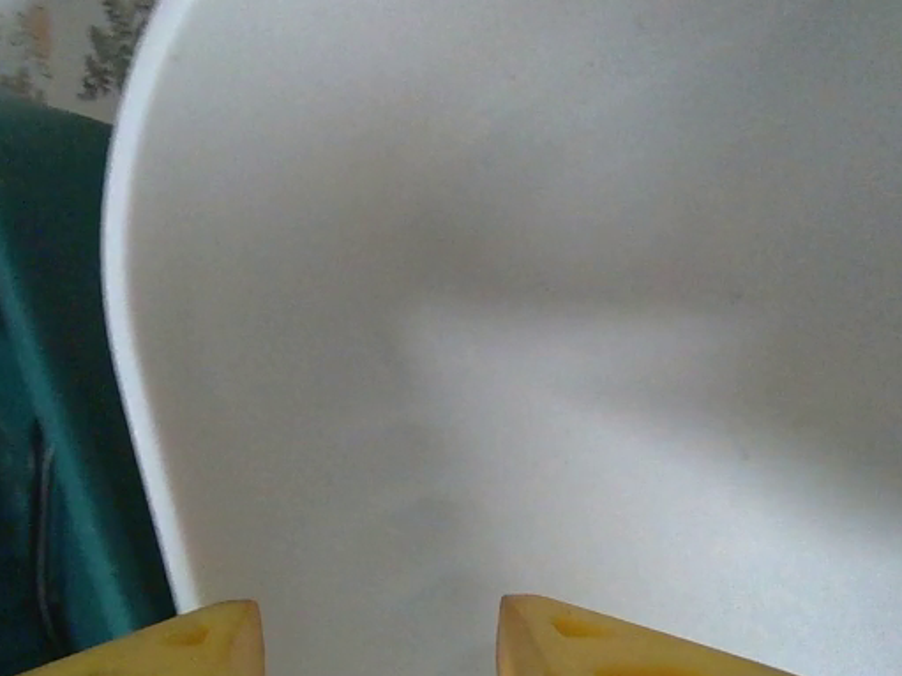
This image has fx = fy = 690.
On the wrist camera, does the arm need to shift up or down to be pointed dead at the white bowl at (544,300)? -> Up
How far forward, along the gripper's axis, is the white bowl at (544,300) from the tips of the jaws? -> Around 0.051 m
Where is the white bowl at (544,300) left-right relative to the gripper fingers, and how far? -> 0.031 m to the right
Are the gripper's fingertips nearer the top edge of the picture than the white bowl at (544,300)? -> No
